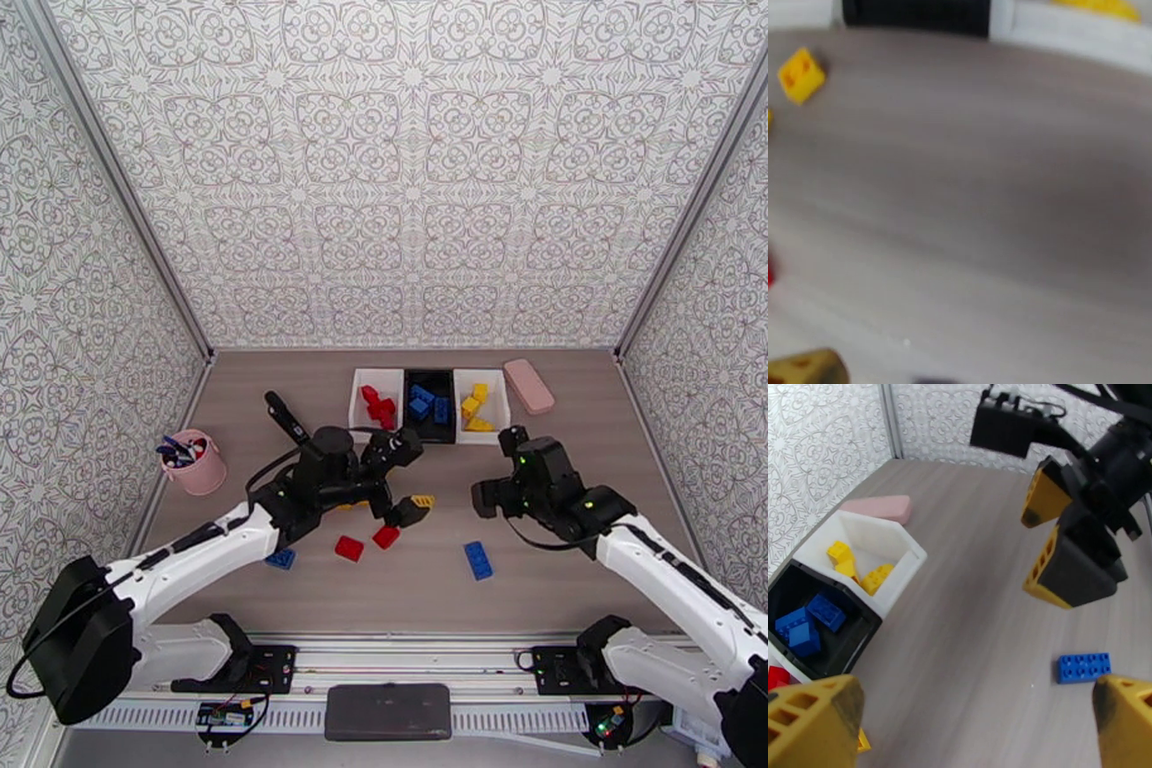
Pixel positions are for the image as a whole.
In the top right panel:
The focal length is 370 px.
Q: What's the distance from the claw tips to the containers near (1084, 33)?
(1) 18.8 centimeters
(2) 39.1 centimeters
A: (1)
